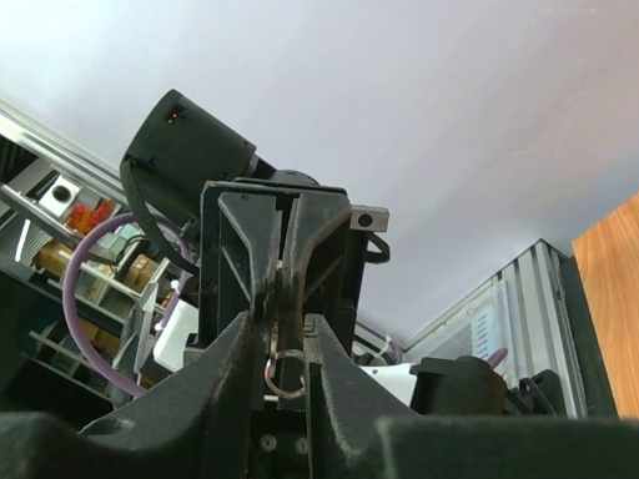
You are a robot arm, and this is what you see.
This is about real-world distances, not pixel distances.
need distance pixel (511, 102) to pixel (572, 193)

14.4 cm

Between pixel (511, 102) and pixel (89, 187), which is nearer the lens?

Pixel (511, 102)

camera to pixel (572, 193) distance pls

66.0 cm

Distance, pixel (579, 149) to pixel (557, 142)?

2.6 cm

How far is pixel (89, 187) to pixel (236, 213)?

66.2 cm

